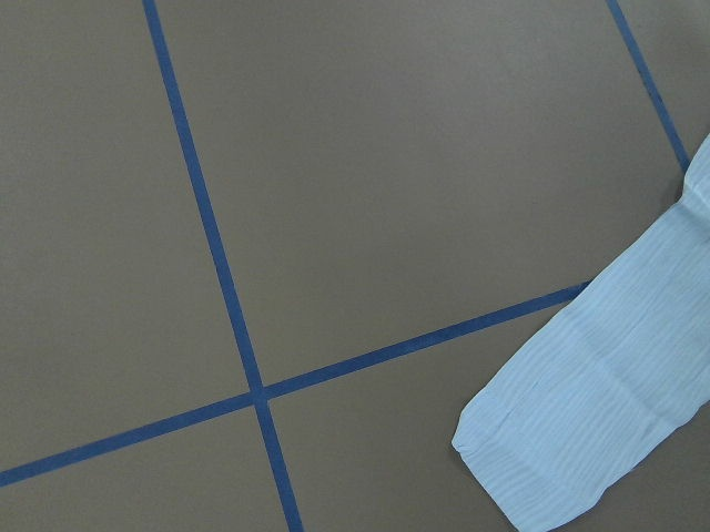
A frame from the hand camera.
Is the point at [444, 239] in excess of 0.8 metres from the lens?
(A) Yes
(B) No
B
Any idea how far the point at [192, 493] is from the point at [232, 308]?
(A) 0.064 metres
(B) 0.133 metres
B
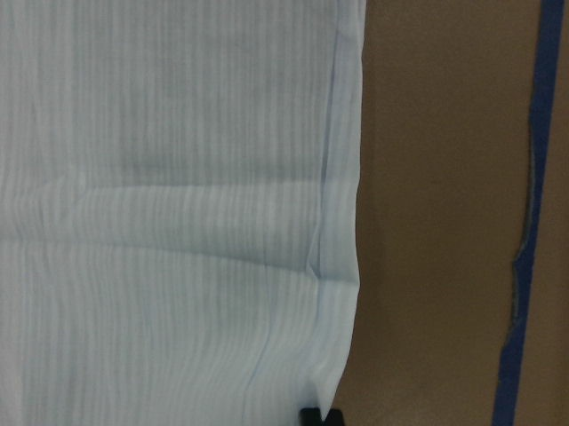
Is the point at [113, 69] in excess of 0.44 metres from the lens?
(A) No
(B) Yes
A
Any idea how far the point at [385, 55] is from the point at [15, 293]?
(A) 0.207 metres
(B) 0.131 metres
(C) 0.327 metres
(D) 0.083 metres
A
